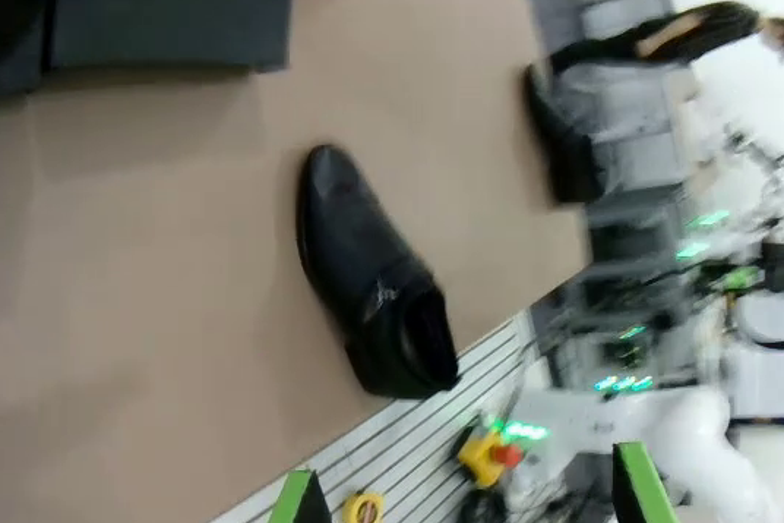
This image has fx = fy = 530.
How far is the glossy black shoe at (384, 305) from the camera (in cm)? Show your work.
Real span ≈ 26.1 cm
Edges: (309, 154), (429, 394)
Span in the image = √((429 - 309)² + (394 - 154)²) = 268 px
Distance from the camera = focal length · real span / span in the image = 530 · 26.1 / 268 = 51.6 cm
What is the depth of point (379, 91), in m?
0.59
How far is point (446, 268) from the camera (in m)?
0.68
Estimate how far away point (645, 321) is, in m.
2.65
